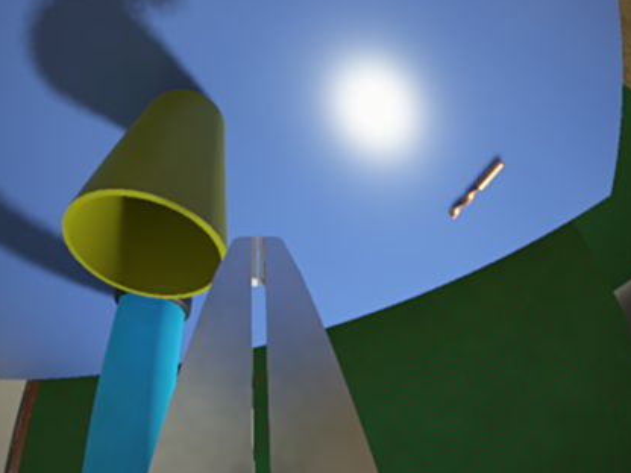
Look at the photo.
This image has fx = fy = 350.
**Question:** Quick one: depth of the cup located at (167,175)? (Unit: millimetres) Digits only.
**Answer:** 123

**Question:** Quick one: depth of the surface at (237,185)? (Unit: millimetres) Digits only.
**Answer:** 250

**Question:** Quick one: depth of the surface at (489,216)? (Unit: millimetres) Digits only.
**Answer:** 309

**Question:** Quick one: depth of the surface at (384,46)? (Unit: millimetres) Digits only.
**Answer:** 178

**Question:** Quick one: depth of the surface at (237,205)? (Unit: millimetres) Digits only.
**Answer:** 265

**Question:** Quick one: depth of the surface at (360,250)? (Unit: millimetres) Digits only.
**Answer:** 326

